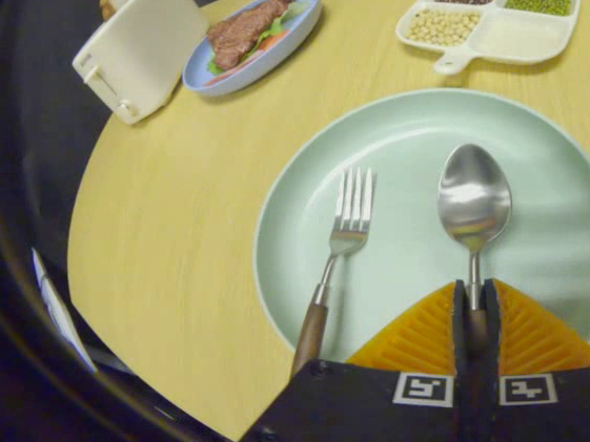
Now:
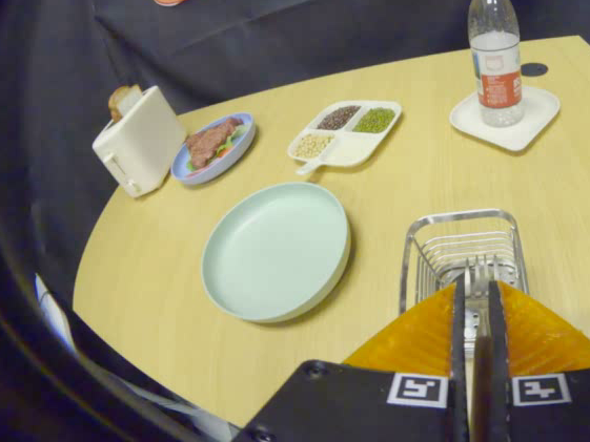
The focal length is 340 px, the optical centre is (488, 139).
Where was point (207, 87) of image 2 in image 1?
out of view
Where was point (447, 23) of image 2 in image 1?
out of view
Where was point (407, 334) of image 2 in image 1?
on the gripper
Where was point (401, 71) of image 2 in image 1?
out of view
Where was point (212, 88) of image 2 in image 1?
out of view
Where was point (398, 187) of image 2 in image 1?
out of view
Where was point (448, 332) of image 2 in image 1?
on the gripper
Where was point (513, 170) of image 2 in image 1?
out of view
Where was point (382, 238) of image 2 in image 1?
out of view
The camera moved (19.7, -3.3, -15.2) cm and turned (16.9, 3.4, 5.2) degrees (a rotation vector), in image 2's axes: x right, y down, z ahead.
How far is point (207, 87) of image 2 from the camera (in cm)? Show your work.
Same point in image 1: out of view, so can't triangulate
Depth by eye ≈ 73.7 cm
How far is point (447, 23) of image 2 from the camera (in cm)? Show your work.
Same point in image 1: out of view, so can't triangulate
Depth by eye ≈ 80.4 cm
